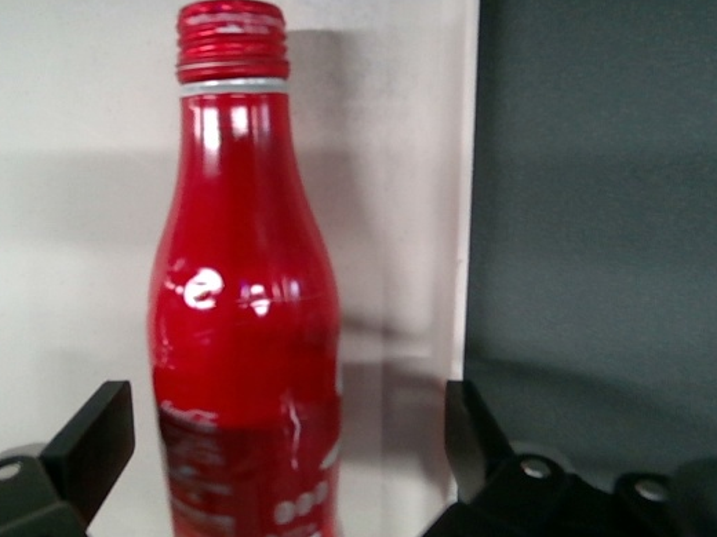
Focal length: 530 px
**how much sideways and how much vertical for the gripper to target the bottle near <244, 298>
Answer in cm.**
0.7 cm to the left; 3.6 cm up

